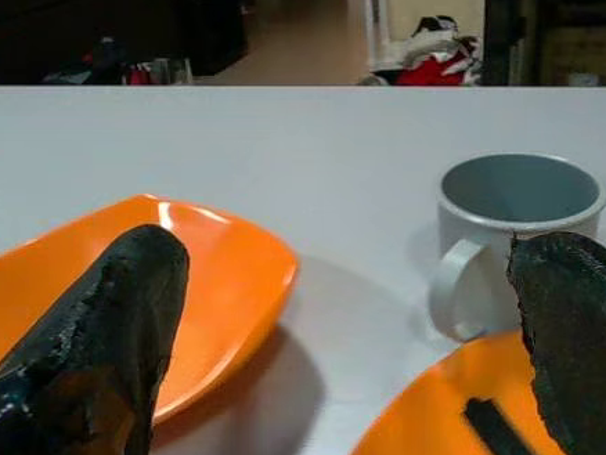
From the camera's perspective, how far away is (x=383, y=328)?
31.2 cm

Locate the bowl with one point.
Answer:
[224,285]

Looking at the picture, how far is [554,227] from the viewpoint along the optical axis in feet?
0.808

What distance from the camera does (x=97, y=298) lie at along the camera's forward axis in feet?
0.234

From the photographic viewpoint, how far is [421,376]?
257mm

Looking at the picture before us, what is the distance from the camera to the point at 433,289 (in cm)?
26.0

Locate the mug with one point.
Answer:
[480, 238]

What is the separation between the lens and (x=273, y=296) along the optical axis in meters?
0.273

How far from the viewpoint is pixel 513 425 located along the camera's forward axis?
241 millimetres

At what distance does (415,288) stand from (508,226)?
0.339 feet

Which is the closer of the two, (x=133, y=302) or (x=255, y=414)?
(x=133, y=302)

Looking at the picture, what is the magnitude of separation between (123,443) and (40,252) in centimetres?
30.5

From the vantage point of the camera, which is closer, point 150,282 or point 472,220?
point 150,282

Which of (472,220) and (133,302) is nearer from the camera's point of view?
(133,302)

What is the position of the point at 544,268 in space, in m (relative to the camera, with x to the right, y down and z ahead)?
(0.038, 0.007, 0.087)

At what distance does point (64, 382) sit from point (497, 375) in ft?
0.763

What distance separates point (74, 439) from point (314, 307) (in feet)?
0.901

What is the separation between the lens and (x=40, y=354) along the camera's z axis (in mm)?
62

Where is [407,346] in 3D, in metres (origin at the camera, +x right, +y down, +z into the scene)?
(0.056, 0.063, 0.298)
